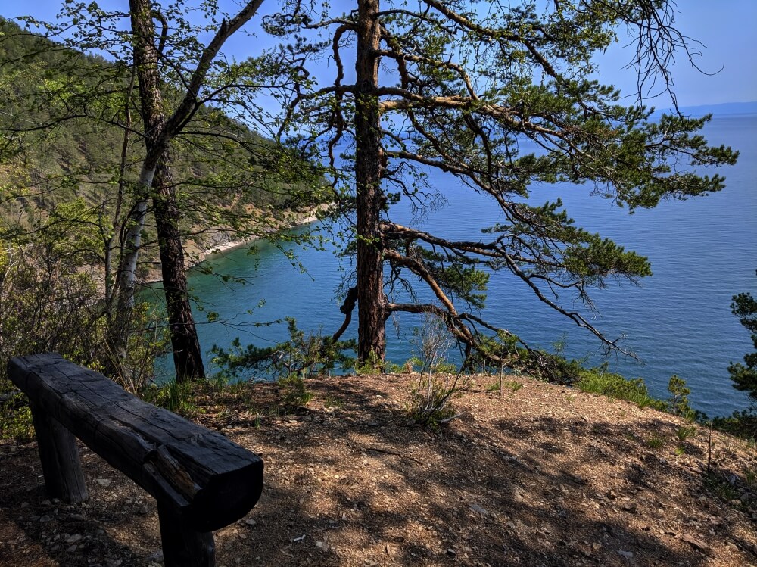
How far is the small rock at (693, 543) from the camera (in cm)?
377.3
